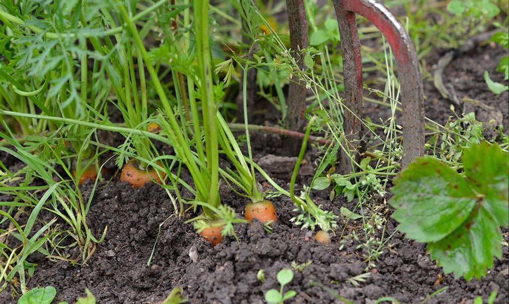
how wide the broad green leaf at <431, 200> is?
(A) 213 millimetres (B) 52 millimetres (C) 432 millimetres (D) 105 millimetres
B
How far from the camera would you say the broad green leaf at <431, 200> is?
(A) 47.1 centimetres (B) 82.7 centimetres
A
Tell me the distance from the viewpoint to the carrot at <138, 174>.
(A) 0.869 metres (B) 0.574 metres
B
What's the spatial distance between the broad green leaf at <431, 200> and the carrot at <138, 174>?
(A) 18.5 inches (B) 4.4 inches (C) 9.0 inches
C
